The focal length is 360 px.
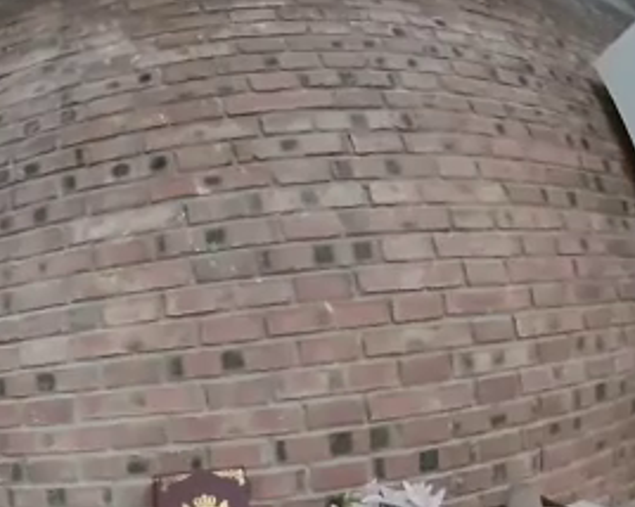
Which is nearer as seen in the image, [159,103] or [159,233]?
[159,233]

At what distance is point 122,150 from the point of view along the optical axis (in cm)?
68.5

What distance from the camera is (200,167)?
71.2 centimetres

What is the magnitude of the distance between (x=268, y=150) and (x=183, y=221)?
0.231 m

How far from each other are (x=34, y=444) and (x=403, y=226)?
84.9 centimetres

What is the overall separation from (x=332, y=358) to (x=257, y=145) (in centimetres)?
44.5

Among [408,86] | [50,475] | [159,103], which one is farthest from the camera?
[408,86]

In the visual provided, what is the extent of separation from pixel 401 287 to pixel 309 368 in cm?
24.1

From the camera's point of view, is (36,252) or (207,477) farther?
(36,252)

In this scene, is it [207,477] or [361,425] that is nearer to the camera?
[207,477]

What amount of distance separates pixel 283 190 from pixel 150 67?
43.1 centimetres

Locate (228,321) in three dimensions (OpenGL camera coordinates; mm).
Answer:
(-153, -117, -627)

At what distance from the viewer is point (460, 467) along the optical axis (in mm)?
669

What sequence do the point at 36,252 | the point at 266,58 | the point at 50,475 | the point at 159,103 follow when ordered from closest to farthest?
the point at 50,475 < the point at 36,252 < the point at 159,103 < the point at 266,58

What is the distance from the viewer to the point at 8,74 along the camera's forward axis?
27.25 inches

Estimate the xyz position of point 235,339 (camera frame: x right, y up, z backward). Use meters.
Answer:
(-0.139, -0.150, -0.619)

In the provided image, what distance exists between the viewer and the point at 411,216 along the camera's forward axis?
31.41 inches

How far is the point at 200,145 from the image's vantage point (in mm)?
729

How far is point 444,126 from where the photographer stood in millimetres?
909

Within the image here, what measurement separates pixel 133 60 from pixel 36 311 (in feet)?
2.068

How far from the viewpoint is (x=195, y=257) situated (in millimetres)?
649

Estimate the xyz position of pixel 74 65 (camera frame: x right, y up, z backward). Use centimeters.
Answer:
(-52.4, 50.3, -73.7)

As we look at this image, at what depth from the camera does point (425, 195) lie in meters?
0.826
